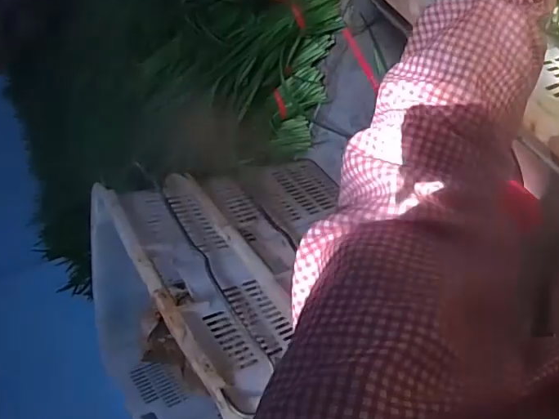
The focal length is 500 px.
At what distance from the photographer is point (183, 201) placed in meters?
0.848

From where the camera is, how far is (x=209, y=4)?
0.907m

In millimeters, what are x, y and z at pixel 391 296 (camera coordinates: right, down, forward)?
(54, 44, 247)

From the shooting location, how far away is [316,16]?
0.932 m

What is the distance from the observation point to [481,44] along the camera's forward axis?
0.973 ft

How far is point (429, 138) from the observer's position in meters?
0.301

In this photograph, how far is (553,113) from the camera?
0.391m

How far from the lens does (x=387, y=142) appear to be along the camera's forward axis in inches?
12.59

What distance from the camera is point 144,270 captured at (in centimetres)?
69.8

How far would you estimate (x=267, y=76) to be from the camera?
909 mm

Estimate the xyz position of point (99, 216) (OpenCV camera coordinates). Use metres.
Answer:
(-0.313, 0.024, 0.820)

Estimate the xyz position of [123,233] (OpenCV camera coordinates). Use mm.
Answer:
(-240, 44, 737)
